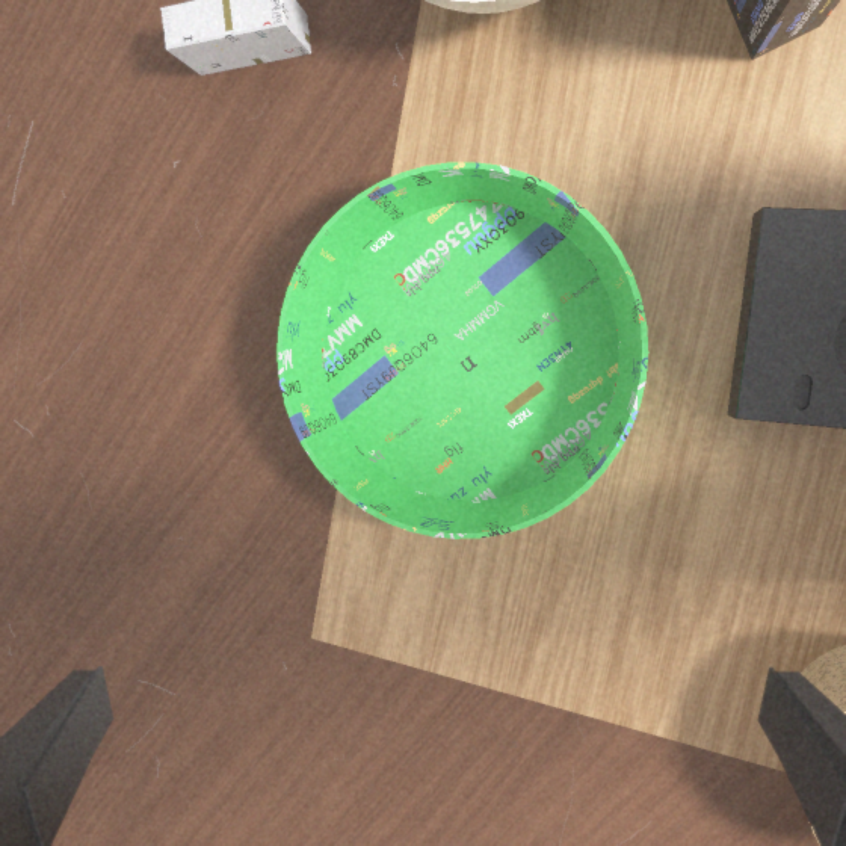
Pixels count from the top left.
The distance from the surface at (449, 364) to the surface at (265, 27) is 15.5 centimetres.
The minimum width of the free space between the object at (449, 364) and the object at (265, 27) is 7.6 centimetres.
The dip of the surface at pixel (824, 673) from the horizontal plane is 87°.
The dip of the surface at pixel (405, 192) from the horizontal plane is 80°.
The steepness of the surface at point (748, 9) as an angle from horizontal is 90°.
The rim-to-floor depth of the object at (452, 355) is 3.3 centimetres.
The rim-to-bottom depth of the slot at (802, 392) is 0.3 centimetres.
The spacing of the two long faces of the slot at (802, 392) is 0.6 centimetres.
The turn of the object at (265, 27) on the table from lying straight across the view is 5°.
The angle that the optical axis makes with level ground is 77°.
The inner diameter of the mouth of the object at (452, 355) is 14.2 centimetres.
